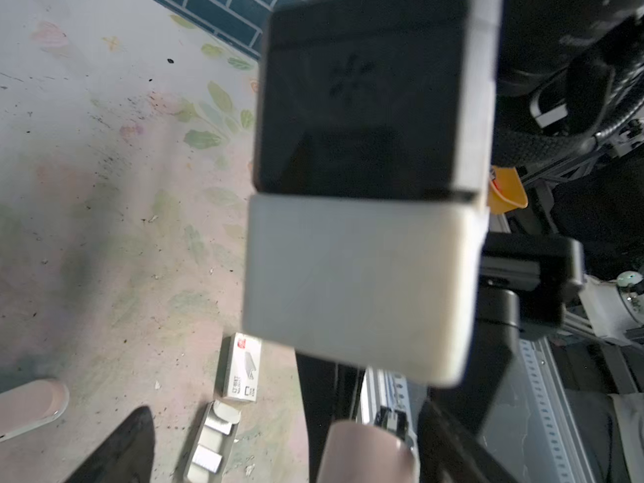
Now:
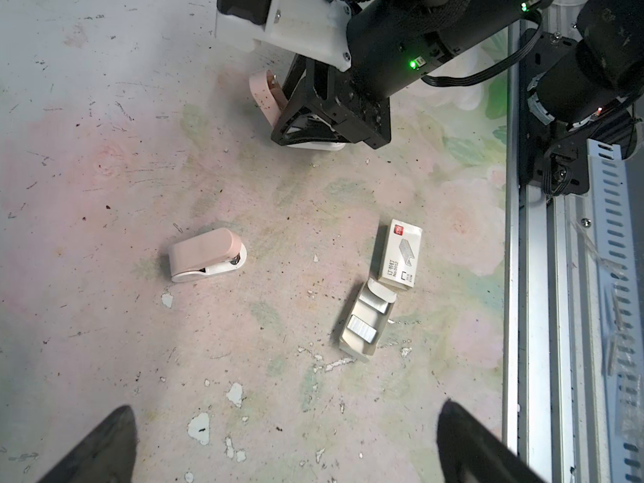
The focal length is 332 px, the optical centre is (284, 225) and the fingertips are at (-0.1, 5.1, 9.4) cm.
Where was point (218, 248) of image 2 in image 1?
[31, 410]
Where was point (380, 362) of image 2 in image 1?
out of view
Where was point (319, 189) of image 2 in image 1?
[162, 303]
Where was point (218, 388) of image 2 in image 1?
out of view
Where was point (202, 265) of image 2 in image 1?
[0, 433]
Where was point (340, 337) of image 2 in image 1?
[184, 476]
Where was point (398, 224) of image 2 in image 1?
[241, 338]
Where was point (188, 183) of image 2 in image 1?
out of view
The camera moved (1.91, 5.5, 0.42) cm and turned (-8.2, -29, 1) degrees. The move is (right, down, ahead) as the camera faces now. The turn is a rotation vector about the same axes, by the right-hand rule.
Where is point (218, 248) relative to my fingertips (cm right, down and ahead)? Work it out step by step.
Same point in image 1: (31, 410)
Lens distortion: small, but non-square pixels can throw off triangulation
Depth ≈ 25.9 cm
Right of the camera = (x - centre x) · depth / focal length = (218 - 284) · 25.9 / 332 = -5.1 cm
Down from the camera = (y - centre y) · depth / focal length = (248 - 225) · 25.9 / 332 = 1.8 cm
From the fingertips = (right, down, depth) - fingertips = (-5.1, 1.8, 25.9) - (-0.1, 5.1, 9.4) = (-5.0, -3.3, 16.5) cm
If I closed now, would that point be between the fingertips? no
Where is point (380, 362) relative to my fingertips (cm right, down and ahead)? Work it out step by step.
Same point in image 1: out of view, so can't triangulate
Depth ≈ 29.0 cm
Right of the camera ≈ 8.4 cm
Down from the camera ≈ 11.1 cm
From the fingertips = (right, down, depth) - fingertips = (8.4, 11.1, 29.0) - (-0.1, 5.1, 9.4) = (8.5, 6.0, 19.6) cm
If I closed now, would that point be between the fingertips? no
